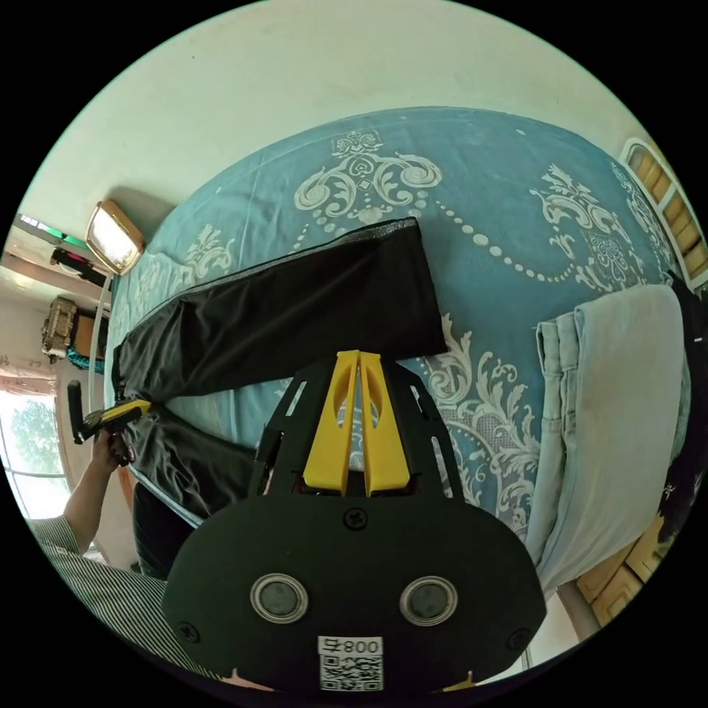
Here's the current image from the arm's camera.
> Distance between point (442, 372) and point (470, 265) please
Answer in mm. A rough figure will do.
136
> How much distance separates the camera from point (284, 313)? Answer in mm. A rough figure will do.
261
> I'd like to know the distance between point (438, 232) and point (284, 313). Answer in mm. A rough figure will do.
230
> Checking: how far is point (245, 195) from my camera right now? Answer in mm. A rough figure will do.
349
> Estimate the distance between the camera and point (470, 265). Answer in mm. A rough figure will do.
214
> What's the spatial distance between point (245, 195) and point (268, 217)? Answer in mm. A rough figure will do.
150
> Does point (438, 232) appear closer to the camera than point (268, 217) in this picture? Answer yes or no.
Yes.
